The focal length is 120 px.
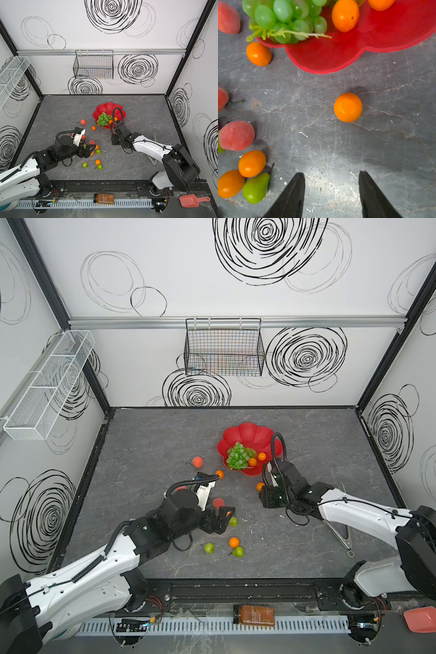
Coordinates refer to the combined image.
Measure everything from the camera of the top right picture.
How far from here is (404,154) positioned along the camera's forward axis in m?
0.13

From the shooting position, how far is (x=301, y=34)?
0.13 metres

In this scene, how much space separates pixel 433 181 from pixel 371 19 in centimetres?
19.0

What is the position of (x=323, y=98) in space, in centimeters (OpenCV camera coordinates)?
(-0.6, -1.3, 17.0)

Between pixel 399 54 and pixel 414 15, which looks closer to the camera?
pixel 414 15

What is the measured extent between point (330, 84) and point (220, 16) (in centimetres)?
20.5

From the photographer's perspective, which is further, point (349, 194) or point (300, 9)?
point (349, 194)

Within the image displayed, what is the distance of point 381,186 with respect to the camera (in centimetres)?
13.8

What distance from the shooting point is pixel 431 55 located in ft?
0.44

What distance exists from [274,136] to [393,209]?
0.564 feet

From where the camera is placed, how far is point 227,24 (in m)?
0.21

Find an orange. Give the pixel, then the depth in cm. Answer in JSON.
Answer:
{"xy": [347, 107], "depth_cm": 13.1}

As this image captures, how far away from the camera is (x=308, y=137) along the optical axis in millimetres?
172

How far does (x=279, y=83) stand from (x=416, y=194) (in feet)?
0.72

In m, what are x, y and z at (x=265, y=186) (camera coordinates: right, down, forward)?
(-0.084, 0.100, 0.171)

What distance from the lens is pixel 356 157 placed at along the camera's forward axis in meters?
0.15

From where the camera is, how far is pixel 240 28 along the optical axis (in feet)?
0.74

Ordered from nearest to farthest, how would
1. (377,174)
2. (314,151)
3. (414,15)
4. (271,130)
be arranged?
1. (414,15)
2. (377,174)
3. (314,151)
4. (271,130)
